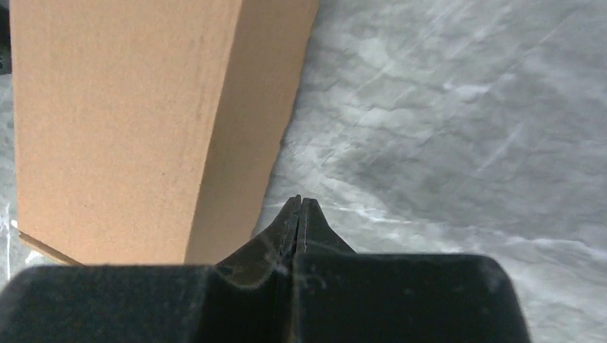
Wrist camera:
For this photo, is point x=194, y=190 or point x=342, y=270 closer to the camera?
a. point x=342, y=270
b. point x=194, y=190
a. point x=342, y=270
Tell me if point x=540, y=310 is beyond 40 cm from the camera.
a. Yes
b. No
b. No
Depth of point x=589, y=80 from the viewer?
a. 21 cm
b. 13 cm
b. 13 cm
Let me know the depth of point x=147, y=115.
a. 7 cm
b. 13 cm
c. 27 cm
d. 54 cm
b. 13 cm
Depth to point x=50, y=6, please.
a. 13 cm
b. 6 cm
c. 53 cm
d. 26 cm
a. 13 cm
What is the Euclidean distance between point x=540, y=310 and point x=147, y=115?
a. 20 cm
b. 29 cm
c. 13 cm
a. 20 cm
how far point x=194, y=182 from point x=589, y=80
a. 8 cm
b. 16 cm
b. 16 cm
